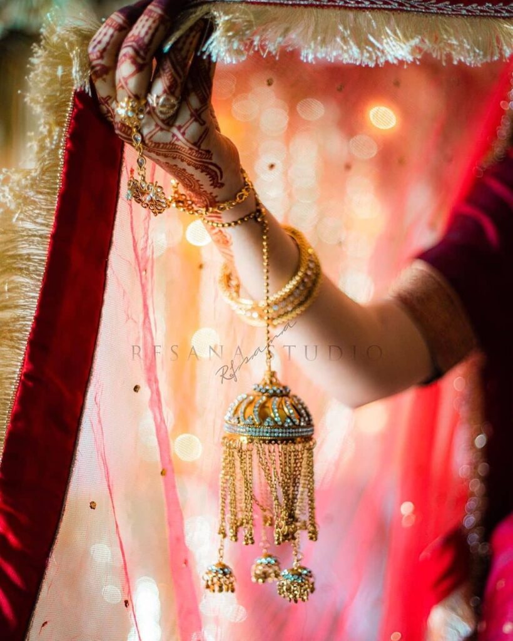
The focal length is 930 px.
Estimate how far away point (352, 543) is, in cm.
83.7
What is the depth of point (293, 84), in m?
0.764
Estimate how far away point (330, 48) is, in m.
0.597
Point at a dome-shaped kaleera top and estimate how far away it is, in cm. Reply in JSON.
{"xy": [269, 413], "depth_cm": 64.9}
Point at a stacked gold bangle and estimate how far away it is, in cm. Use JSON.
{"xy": [283, 297], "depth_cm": 67.1}
